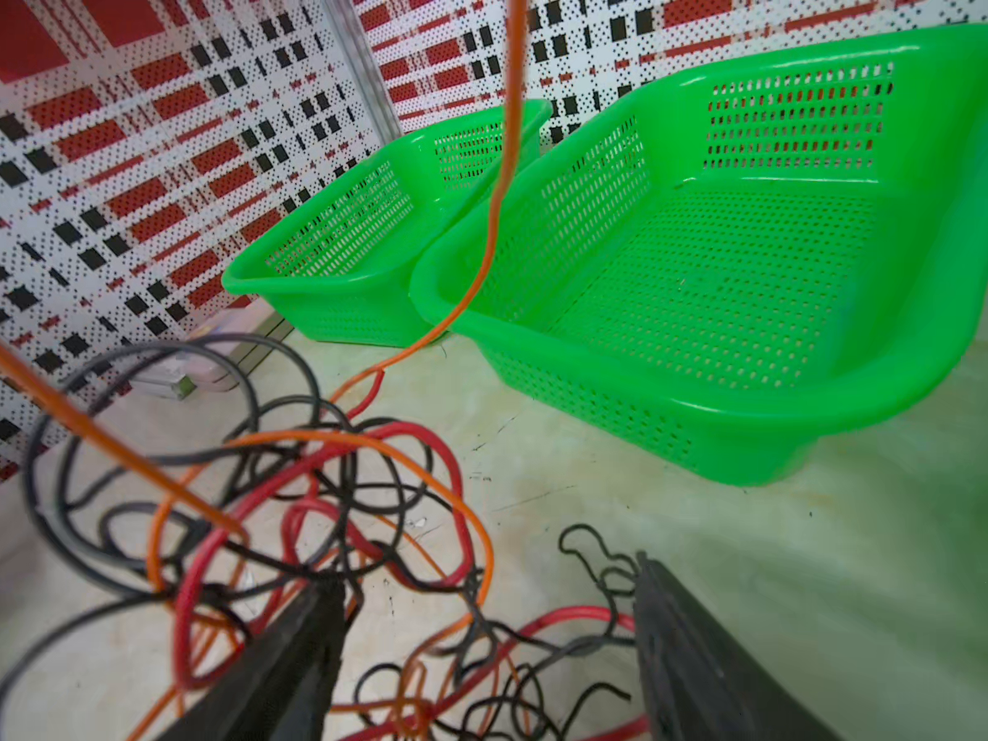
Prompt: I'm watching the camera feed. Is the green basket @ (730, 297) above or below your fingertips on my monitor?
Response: above

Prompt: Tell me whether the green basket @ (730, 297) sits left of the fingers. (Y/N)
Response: N

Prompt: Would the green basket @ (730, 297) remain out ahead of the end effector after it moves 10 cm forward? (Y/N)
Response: Y

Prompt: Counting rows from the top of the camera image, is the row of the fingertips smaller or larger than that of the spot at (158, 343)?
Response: larger

